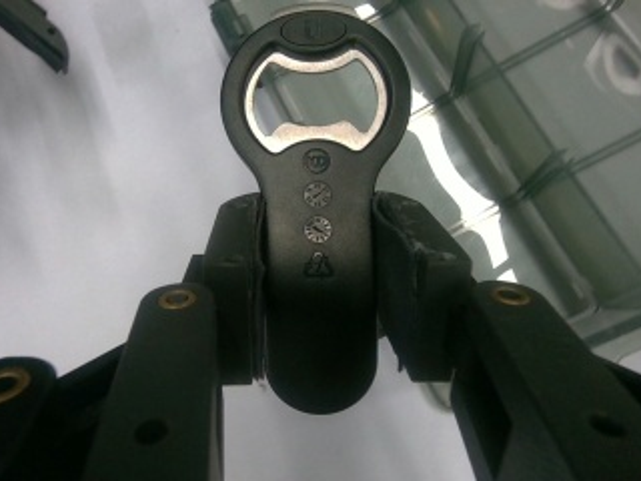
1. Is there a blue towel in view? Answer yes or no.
no
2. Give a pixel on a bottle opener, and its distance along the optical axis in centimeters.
(317,201), 9.2 cm
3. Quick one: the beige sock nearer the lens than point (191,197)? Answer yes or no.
I can't tell, because I don't see any beige sock.
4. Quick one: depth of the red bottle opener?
I can't find the red bottle opener in this picture.
